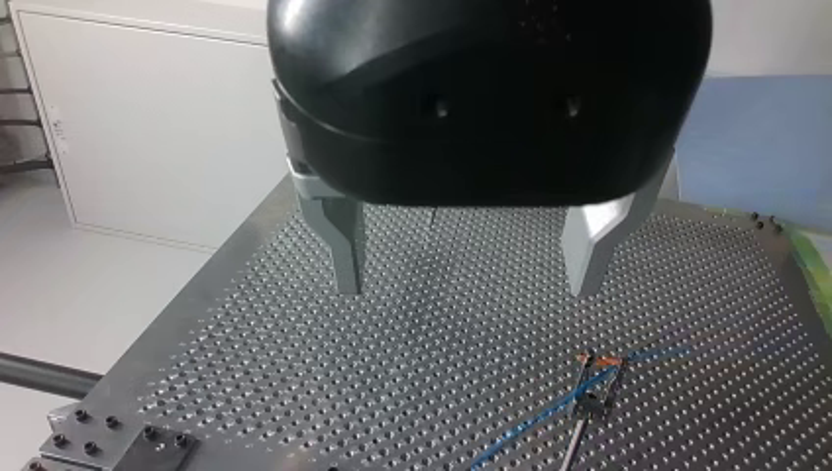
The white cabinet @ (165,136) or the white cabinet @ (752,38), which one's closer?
white cabinet @ (752,38)
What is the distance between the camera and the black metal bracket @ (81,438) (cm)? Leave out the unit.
53.4
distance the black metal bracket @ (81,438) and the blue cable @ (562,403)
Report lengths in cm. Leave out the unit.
45.8
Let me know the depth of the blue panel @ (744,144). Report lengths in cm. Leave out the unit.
122.4
